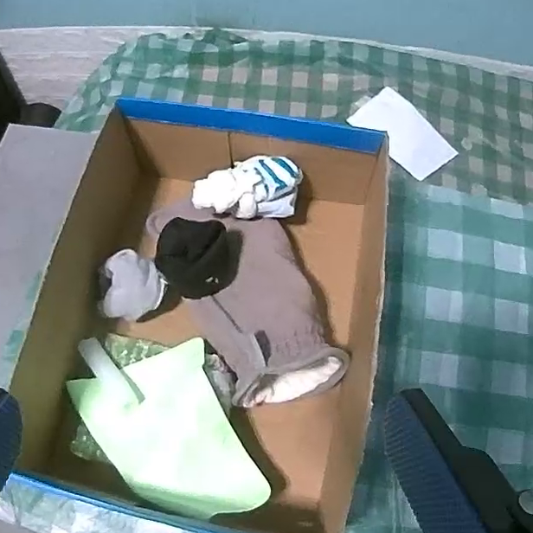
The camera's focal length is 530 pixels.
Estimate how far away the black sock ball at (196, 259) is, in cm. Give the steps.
True size ≈ 6.4 cm
Edges: (190, 299), (203, 220)
Apparent size = √((203 − 190)² + (299 − 220)²) = 80 px
Distance = focal length × true size ÷ apparent size = 530 × 6.4 ÷ 80 = 42.4 cm
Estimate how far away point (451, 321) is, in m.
0.423
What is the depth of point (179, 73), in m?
1.014
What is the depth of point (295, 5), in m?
0.909
